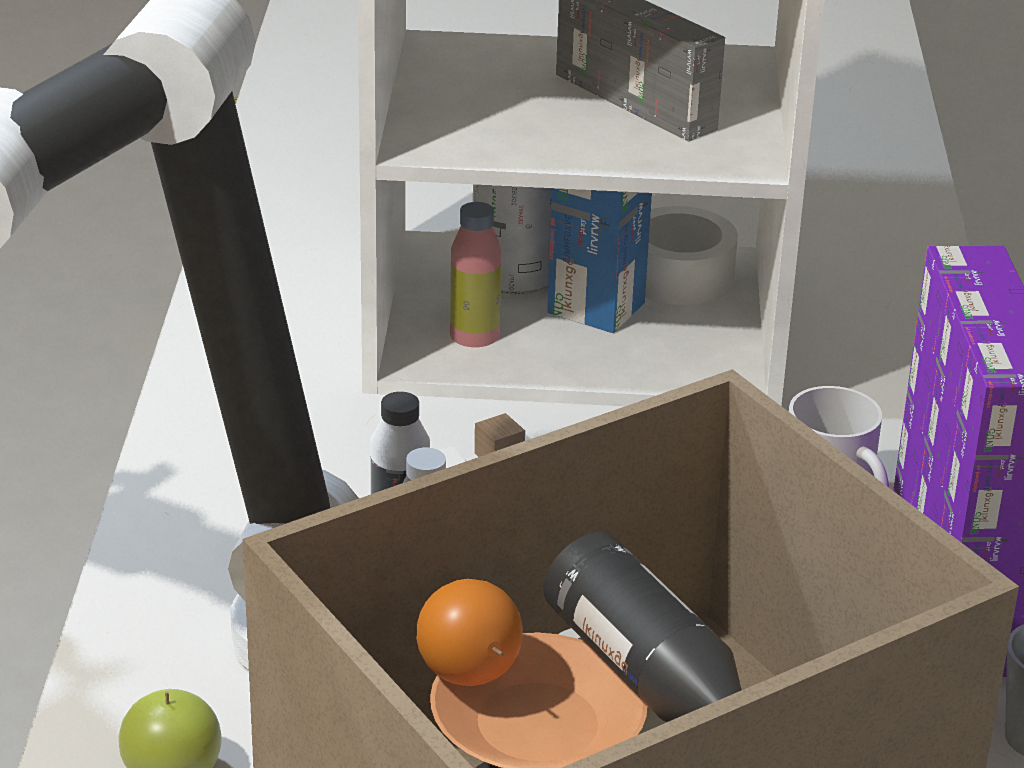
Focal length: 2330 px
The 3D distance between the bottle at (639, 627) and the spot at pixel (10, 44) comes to 3.3 metres.
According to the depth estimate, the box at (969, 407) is 1.7 metres from the camera.
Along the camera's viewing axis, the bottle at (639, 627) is 1.5 metres out.
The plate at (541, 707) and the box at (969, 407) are 0.4 metres apart.
